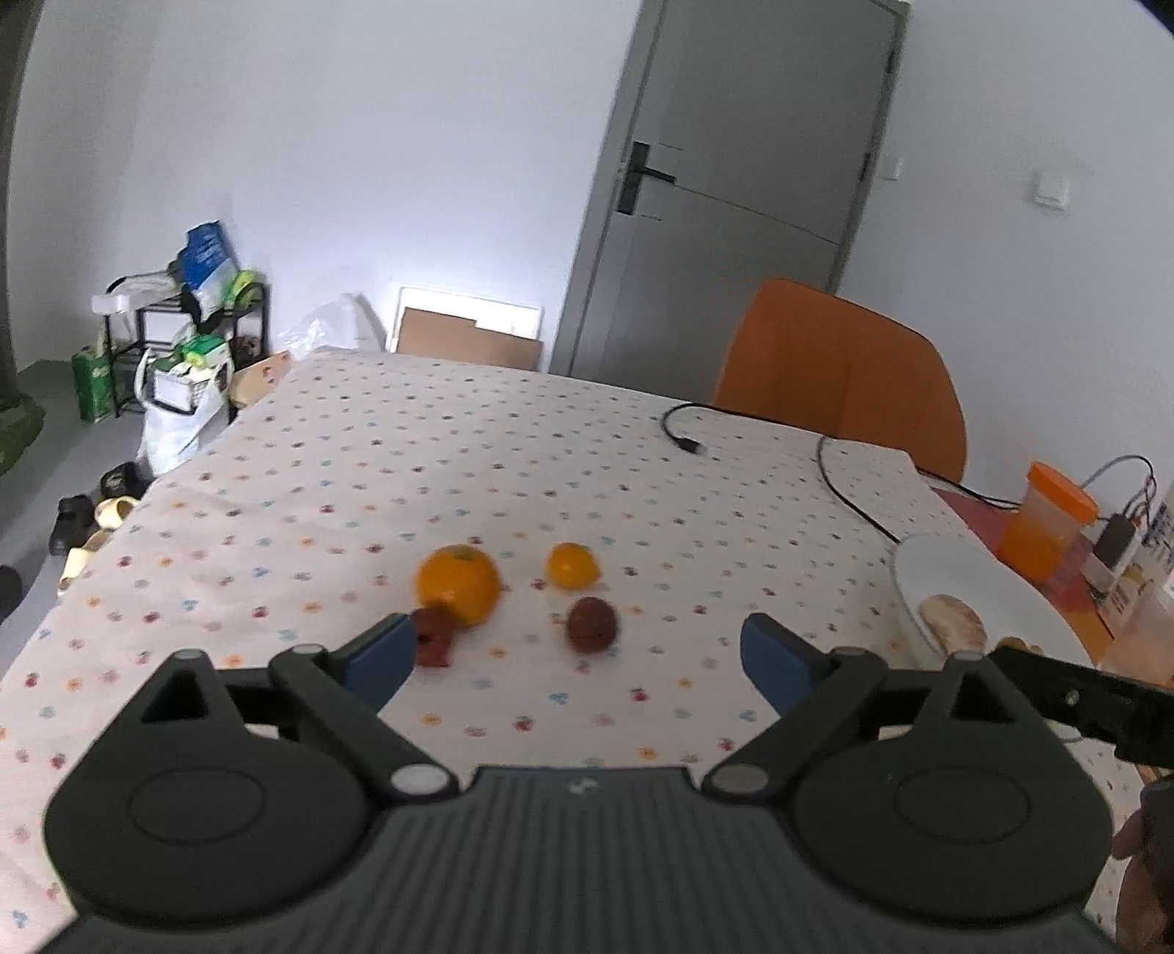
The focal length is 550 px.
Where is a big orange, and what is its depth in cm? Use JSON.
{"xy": [458, 577], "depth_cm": 23.2}
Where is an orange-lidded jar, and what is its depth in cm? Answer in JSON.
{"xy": [1054, 511], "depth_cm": 40.9}
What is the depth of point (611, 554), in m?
0.32
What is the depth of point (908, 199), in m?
1.26
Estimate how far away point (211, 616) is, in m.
0.20
